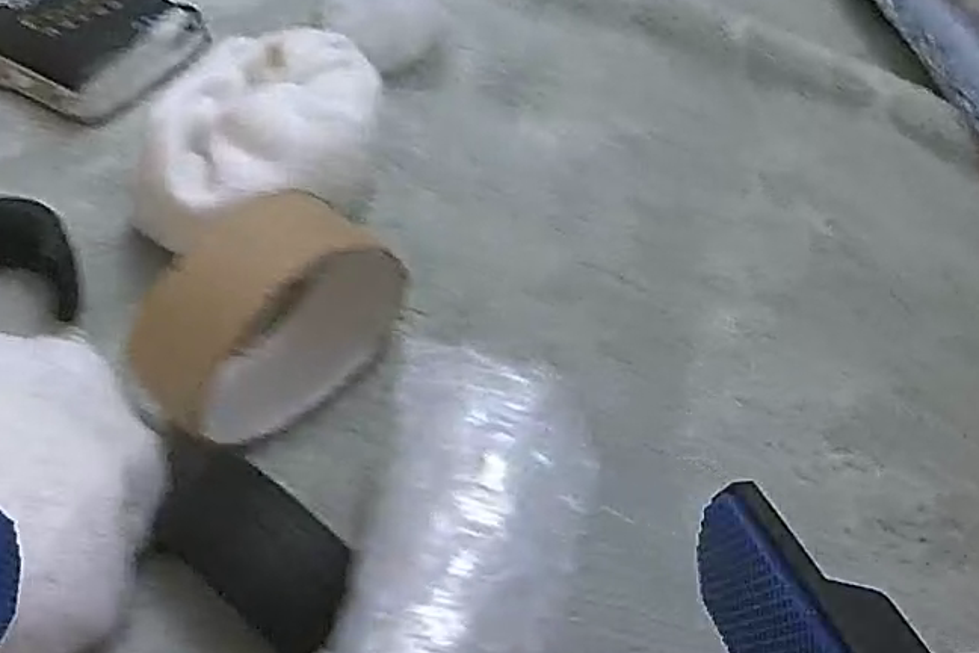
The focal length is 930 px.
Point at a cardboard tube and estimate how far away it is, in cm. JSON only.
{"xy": [262, 300], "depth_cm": 15.9}
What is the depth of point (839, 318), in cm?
18.3
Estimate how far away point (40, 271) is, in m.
0.23
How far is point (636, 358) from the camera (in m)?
0.19
